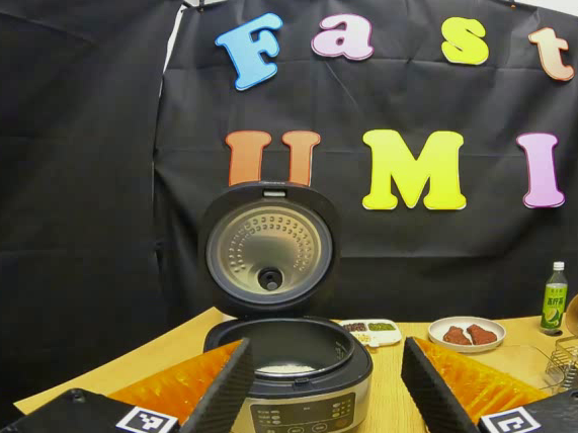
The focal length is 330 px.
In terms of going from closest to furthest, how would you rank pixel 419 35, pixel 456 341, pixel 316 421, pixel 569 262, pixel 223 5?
pixel 316 421 < pixel 456 341 < pixel 569 262 < pixel 419 35 < pixel 223 5

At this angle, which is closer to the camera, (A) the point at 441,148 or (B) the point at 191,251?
(A) the point at 441,148

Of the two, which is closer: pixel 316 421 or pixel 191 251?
pixel 316 421

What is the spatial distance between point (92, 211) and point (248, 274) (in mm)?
636

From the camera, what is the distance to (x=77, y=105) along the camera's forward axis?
74.7cm

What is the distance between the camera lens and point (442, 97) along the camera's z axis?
861mm

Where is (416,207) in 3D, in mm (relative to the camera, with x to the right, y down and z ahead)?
(376, -27, 902)

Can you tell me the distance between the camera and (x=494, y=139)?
2.722 feet

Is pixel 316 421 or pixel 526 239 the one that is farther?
pixel 526 239

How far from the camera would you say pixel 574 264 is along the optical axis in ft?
2.349

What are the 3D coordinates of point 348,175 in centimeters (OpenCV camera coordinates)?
(17.6, -13.9, 94.2)

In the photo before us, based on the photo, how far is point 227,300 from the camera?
474 mm

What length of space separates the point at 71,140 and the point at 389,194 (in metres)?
0.962

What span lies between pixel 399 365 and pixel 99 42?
4.156ft

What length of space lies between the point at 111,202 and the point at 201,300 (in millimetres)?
462

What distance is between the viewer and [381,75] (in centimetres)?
91.0

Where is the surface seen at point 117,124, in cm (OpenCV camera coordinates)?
(-55.3, -31.5, 88.3)

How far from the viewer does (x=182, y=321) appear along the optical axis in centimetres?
104.3

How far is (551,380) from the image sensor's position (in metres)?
0.346

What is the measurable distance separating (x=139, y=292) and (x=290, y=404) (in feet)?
2.739

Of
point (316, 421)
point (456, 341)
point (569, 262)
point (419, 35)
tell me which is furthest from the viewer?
point (419, 35)

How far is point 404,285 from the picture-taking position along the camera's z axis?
2.976 ft

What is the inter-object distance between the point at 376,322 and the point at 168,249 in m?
0.712
